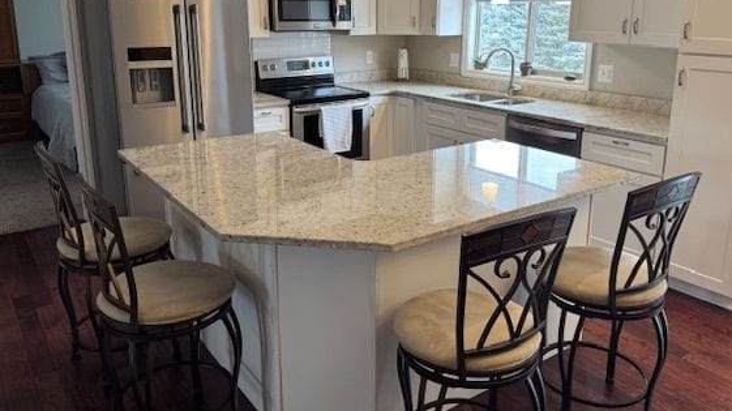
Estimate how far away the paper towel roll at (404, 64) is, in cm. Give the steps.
Edge pixels: (402, 48), (403, 80)
Actual size ~ 31.8 cm
Size in the image = sqrt((403 - 402)**2 + (80 - 48)**2) = 32 px
Focal length ~ 570 px
Depth = focal length * actual size / size in the image = 570 * 31.8 / 32 = 566.4 cm
